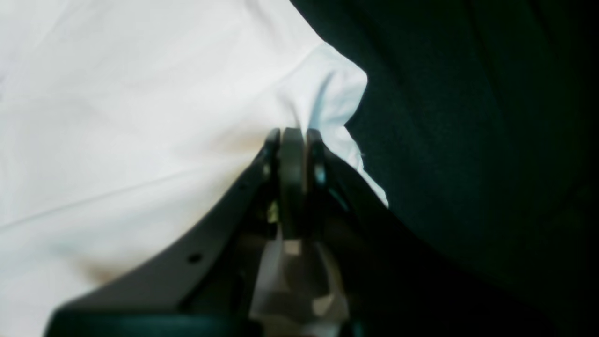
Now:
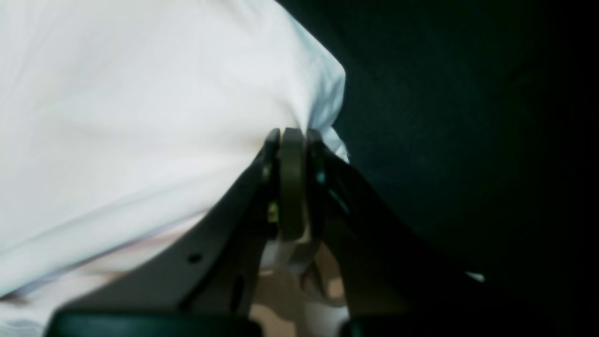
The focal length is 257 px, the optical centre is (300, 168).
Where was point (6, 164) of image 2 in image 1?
[47, 208]
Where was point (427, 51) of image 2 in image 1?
[495, 154]
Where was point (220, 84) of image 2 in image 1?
hidden
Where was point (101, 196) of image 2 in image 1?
hidden
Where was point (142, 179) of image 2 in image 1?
hidden
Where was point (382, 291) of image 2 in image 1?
on the gripper
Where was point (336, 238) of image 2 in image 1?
on the gripper
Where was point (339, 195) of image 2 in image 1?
on the gripper
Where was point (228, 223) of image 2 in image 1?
on the gripper
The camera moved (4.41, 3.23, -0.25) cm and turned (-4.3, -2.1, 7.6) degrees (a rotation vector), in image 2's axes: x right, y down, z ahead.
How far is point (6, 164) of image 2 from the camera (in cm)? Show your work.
Same point in image 1: (47, 208)
Lens distortion: too large to triangulate
Depth by eye ≈ 15.1 cm
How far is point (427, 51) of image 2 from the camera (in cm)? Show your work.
Same point in image 1: (495, 154)
Lens distortion: small
With the camera's turn undone = (495, 154) rotated by (4.3, 2.1, -7.6) degrees = (507, 106)
Shift in x = 507 - 427 = 80 px
Pixels from centre = 507 - 300 = 207 px
Depth = (focal length · move right - pixels from centre · move ahead) / shift = (257 · 4.41 - 207 · (-0.25)) / 80 = (1133.37 - (-51.75)) / 80 = 1185.12 / 80 = 14.8 cm
